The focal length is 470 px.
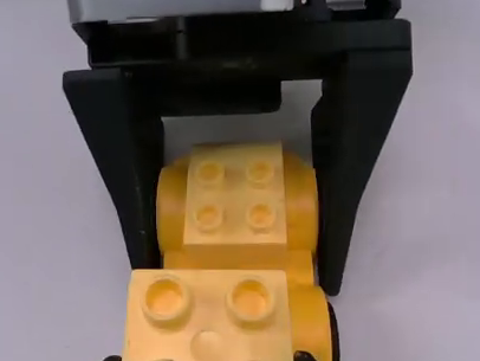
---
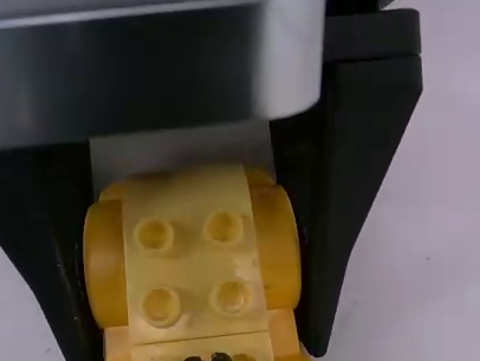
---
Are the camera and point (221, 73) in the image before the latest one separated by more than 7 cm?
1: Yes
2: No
1: Yes
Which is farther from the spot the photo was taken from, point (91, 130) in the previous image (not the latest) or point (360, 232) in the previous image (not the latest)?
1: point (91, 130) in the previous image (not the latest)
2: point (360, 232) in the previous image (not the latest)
2: point (360, 232) in the previous image (not the latest)
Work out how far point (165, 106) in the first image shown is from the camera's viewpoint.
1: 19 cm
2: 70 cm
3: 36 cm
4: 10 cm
1: 19 cm
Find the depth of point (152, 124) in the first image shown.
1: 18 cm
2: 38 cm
1: 18 cm
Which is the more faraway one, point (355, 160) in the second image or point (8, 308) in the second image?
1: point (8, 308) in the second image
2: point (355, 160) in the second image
1: point (8, 308) in the second image
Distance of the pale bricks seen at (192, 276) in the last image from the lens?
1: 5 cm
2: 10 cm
2: 10 cm
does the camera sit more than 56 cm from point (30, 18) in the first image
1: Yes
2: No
2: No
